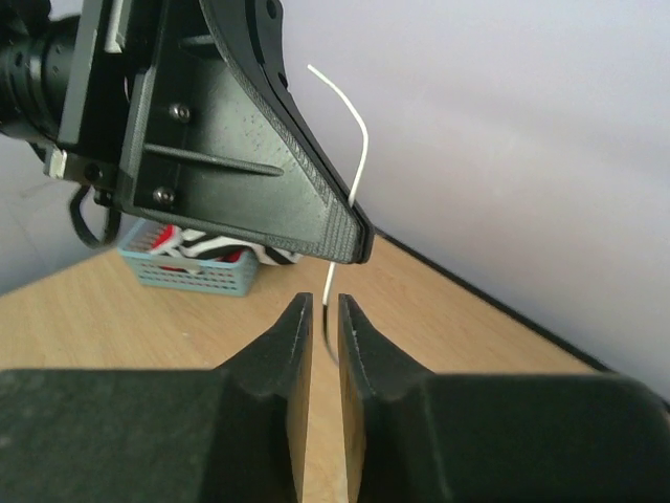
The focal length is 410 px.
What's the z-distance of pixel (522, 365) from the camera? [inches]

Around 22.3 inches.

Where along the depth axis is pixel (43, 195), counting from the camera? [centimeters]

About 74.0 centimeters.

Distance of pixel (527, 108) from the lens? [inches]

About 20.0 inches from the camera.

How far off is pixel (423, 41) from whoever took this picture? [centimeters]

Its depth is about 57.9 centimeters.

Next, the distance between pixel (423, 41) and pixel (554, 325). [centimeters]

roughly 46.3 centimeters

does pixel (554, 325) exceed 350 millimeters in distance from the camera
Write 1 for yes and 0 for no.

1

